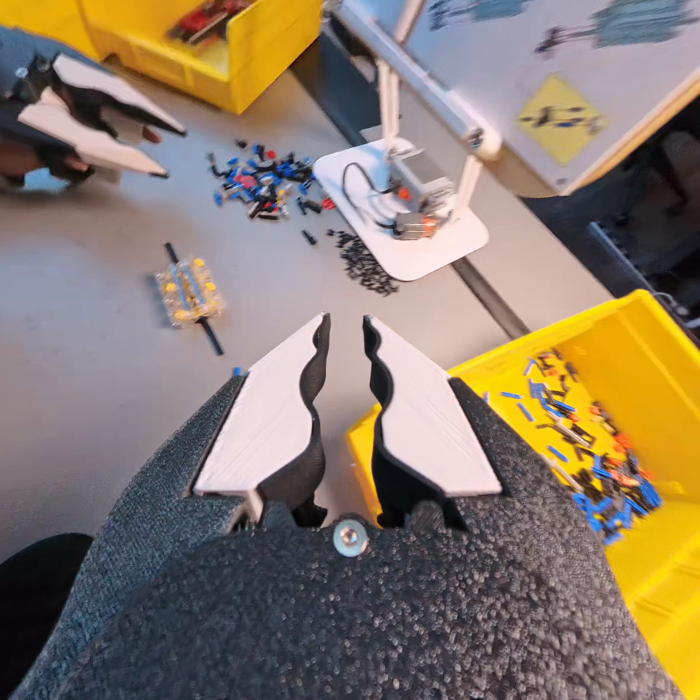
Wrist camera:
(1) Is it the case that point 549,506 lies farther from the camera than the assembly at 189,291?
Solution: No.
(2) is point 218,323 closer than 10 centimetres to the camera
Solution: No.
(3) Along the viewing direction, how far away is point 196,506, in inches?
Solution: Estimated at 2.4 inches.
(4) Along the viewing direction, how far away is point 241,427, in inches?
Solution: Point 241,427 sits about 3.1 inches away.
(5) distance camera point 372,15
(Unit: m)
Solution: 0.248 metres from the camera.
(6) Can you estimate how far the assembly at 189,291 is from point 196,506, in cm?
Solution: About 28.6 centimetres.
